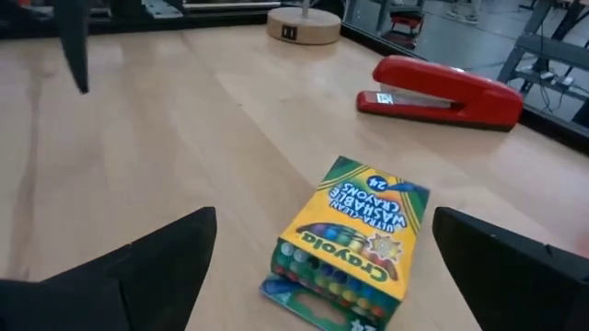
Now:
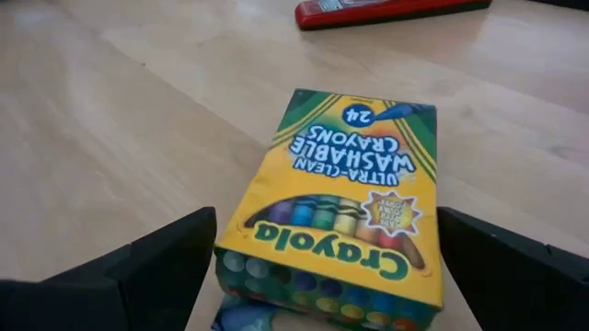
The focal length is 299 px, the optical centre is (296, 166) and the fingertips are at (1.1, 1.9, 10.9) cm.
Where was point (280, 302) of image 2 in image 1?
[305, 282]
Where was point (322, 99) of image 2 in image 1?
[355, 167]
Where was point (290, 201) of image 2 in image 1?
[324, 225]
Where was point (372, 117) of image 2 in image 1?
[386, 186]
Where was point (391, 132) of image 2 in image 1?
[396, 199]
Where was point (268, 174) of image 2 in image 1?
[313, 205]
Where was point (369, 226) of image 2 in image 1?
[369, 250]
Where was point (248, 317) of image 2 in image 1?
[282, 289]
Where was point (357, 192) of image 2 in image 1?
[366, 230]
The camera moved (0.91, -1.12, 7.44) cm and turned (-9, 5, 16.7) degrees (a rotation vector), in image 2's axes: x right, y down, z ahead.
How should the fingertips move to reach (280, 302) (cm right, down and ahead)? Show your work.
Same point in image 1: (305, 282)
Lens distortion: small
With the camera's turn undone = (305, 282) rotated by (9, -5, -16.7) degrees = (304, 228)
Shift in y = 228 - 302 = -74 px
Pixels from centre = 228 - 166 = 62 px
Depth = (focal length × move down - pixels from centre × move ahead) / shift = (299 × (-1.12) - 62 × 7.44) / (-74) = (-334.88 - 461.28) / (-74) = -796.16 / (-74) = 10.8 cm
Right of the camera = (x - centre x) × depth / focal length = (280 - 296) × 10.8 / 299 = -0.6 cm
Down from the camera = (y - centre y) × depth / focal length = (302 - 166) × 10.8 / 299 = 4.9 cm
Offset = (right, down, depth) - fingertips = (-0.6, 4.9, 10.8) - (1.1, 1.9, 10.9) = (-1.7, 3.0, -0.1) cm
Is that point where the fingertips would close? no
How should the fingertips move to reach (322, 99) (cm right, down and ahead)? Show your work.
Same point in image 1: (355, 167)
Lens distortion: small
With the camera's turn undone = (355, 167) rotated by (9, -5, -16.7) degrees = (320, 107)
Shift in y = 107 - 99 = 8 px, too small to triangulate
Estimated depth ≈ 15.2 cm
Right of the camera = (x - centre x) × depth / focal length = (322 - 296) × 15.2 / 299 = 1.3 cm
Down from the camera = (y - centre y) × depth / focal length = (99 - 166) × 15.2 / 299 = -3.4 cm
Offset = (right, down, depth) - fingertips = (1.3, -3.4, 15.2) - (1.1, 1.9, 10.9) = (0.2, -5.3, 4.3) cm
Is that point where the fingertips would close? no
